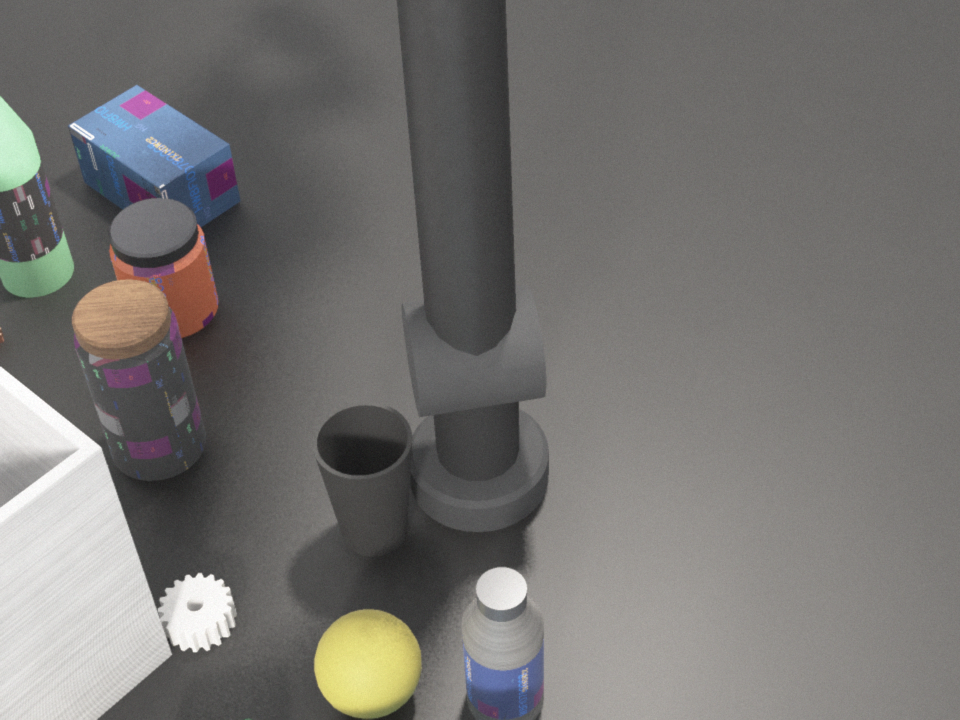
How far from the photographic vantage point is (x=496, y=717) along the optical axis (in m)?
0.951

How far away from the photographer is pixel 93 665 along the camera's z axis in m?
0.946

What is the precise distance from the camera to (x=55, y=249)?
48.33 inches

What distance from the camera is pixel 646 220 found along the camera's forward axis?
1.286 meters

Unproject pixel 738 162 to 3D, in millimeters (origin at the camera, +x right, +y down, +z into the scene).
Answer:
(229, -175, 1333)

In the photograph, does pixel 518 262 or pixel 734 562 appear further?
pixel 518 262

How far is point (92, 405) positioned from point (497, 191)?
0.439 m

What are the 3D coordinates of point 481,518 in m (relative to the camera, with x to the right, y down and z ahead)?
(0.001, 0.111, 1.053)

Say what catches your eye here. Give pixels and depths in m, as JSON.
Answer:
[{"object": "bottle", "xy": [503, 649], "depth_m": 0.897}, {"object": "jar", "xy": [166, 258], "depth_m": 1.142}]

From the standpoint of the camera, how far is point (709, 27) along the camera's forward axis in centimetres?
147.1

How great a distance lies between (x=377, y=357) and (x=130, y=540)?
1.067 ft

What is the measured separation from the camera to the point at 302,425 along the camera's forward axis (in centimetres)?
114.2

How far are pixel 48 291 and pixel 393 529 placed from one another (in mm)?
402

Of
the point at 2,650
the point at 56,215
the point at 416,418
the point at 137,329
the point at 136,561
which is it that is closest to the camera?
the point at 2,650

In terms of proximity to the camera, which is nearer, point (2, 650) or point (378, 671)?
point (2, 650)

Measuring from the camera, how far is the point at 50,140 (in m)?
1.384

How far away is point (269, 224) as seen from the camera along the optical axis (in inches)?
51.06

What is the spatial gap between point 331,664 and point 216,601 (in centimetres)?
11.9
